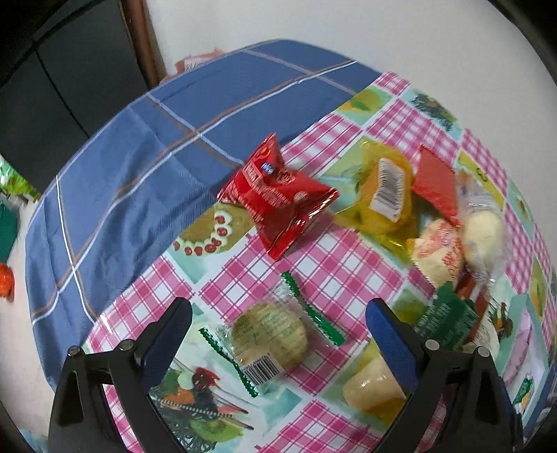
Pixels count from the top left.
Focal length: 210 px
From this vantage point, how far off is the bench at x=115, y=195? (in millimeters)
The image puts the bench at x=115, y=195 at a depth of 182 millimetres.
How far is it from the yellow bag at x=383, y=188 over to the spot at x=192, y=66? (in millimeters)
The yellow bag at x=383, y=188 and the spot at x=192, y=66 sit about 773 millimetres from each other.
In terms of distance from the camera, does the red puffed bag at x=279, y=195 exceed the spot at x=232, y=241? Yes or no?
No
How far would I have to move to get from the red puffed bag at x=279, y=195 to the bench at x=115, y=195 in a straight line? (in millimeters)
A string stretched from the red puffed bag at x=279, y=195 to the bench at x=115, y=195 would measure 186 millimetres.
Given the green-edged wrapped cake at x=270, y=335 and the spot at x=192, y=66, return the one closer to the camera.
Depth-wise, of the green-edged wrapped cake at x=270, y=335 and the spot at x=192, y=66, the nearer is the green-edged wrapped cake at x=270, y=335.
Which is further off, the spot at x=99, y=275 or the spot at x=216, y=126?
Of the spot at x=99, y=275 and the spot at x=216, y=126, the one with the larger depth is the spot at x=216, y=126.
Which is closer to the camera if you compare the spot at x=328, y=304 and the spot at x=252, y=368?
In the depth comparison of the spot at x=328, y=304 and the spot at x=252, y=368, the closer one is the spot at x=252, y=368.
